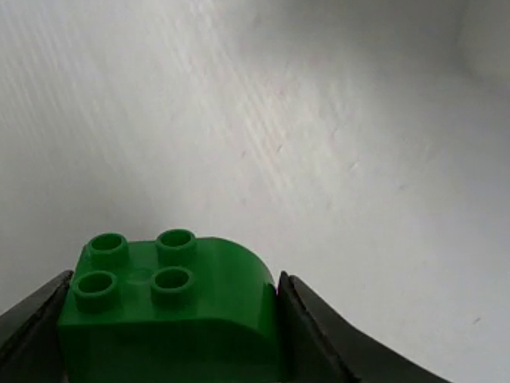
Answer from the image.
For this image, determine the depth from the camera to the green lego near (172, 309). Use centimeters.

11.4

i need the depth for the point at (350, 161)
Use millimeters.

288

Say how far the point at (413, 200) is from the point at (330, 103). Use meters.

0.064

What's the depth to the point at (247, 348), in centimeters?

11.6

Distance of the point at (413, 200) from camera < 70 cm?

Yes.

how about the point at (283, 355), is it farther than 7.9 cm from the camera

Yes.

